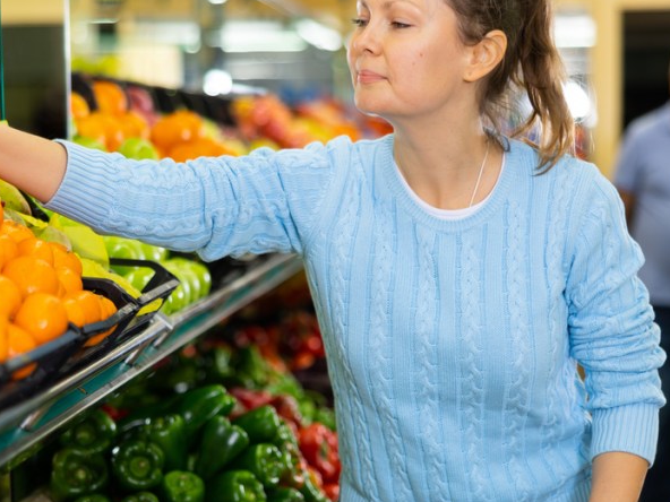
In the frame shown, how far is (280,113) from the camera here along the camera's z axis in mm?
4680

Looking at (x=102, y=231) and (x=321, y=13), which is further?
(x=321, y=13)

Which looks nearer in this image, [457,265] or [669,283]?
[457,265]

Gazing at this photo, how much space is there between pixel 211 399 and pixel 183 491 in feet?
0.91

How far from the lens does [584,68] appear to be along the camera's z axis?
8137mm

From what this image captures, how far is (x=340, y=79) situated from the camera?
7772 mm

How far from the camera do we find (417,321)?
182 centimetres

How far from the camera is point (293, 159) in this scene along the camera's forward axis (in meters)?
1.90

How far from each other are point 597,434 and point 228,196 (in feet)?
2.14

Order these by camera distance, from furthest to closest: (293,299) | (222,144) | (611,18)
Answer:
(611,18), (293,299), (222,144)

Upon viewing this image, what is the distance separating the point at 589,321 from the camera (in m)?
1.85

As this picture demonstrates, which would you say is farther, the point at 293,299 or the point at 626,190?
the point at 626,190

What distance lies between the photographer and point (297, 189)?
1.90m

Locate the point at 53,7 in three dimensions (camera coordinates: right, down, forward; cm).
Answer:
(-57, -49, 249)

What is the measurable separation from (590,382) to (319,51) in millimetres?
5319

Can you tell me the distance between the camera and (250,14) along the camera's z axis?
214 inches

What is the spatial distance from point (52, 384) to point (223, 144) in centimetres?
192

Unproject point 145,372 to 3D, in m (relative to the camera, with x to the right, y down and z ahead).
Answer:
(-0.28, 0.18, 1.84)

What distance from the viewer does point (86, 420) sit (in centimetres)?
240

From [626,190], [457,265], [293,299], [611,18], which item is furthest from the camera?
[611,18]

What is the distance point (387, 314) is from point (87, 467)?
30.7 inches

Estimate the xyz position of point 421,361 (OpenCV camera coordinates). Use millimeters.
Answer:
(126, 161, 1824)

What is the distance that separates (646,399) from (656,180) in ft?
11.9
